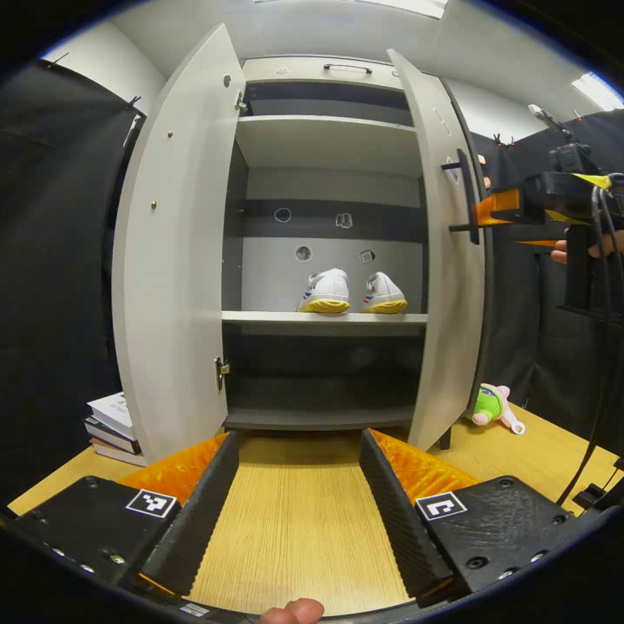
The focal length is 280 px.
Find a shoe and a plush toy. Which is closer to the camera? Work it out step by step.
Shoe: at (326, 291), depth ~ 42.1 cm
Plush toy: at (491, 406), depth ~ 52.5 cm
Compare the depths: 42.1 < 52.5
Answer: shoe
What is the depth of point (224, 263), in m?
0.513
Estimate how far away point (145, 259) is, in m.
0.208
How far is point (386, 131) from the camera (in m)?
0.418
